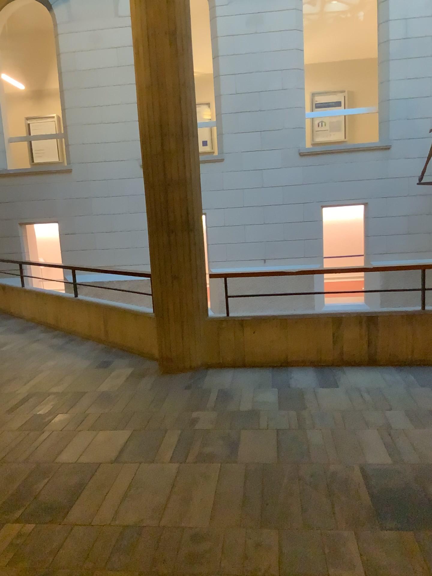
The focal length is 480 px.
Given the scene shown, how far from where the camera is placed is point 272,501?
2.50m

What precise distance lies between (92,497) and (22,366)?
268 centimetres

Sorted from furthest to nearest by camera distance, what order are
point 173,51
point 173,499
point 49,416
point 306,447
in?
point 173,51
point 49,416
point 306,447
point 173,499

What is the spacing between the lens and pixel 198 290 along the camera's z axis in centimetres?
460

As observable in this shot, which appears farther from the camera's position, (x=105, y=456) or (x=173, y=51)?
(x=173, y=51)

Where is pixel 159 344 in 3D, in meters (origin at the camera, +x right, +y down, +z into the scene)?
(-0.55, 0.62, 4.73)

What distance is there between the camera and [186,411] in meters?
3.69

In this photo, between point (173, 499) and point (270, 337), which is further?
point (270, 337)

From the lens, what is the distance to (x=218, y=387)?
420cm

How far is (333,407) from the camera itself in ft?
11.9

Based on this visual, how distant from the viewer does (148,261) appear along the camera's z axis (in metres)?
4.57

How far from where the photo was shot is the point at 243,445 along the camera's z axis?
310 cm

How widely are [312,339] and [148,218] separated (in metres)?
1.94

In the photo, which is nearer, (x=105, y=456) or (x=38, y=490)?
(x=38, y=490)

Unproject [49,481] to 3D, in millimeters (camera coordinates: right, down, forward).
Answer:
(-974, 1175, 2812)

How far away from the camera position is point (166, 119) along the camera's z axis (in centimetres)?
432

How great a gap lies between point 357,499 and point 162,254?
109 inches

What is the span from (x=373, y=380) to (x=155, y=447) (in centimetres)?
203

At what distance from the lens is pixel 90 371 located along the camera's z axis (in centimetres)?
477

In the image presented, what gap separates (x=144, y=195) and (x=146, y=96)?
87 centimetres

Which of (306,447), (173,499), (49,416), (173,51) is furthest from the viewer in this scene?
(173,51)

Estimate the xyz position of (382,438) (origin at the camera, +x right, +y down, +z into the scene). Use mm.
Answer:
(1084, 1017, 3096)

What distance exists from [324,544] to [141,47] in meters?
4.01
